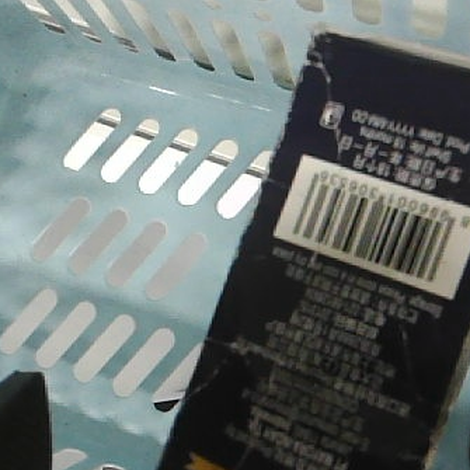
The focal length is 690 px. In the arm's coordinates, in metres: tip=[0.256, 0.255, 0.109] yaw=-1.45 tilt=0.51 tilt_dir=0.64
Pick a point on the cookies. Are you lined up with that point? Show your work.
Cookies: pixel (371, 338)
Going straight down, the gripper lands at: (258, 422)
Offset right in the picture ≈ 0.020 m
Offset up in the picture ≈ 0.015 m
Picture right, in the arm's axes = (cos(yaw), sin(yaw)) = (cos(-1.45), sin(-1.45)) = (0.121, -0.993)
Picture up, in the arm's axes = (-sin(yaw), cos(yaw)) = (0.993, 0.121)
Move = offset right × picture right + offset up × picture up = 0.020 × (0.121, -0.993) + 0.015 × (0.993, 0.121) = (0.017, -0.018) m
Goal = tip + move = (0.256, 0.255) + (0.017, -0.018) = (0.273, 0.237) m
Length of the move = √(0.017² + (-0.018)²) = 0.025 m
Lined up (within 0.02 m)? 0.025 ≥ 0.02, so no
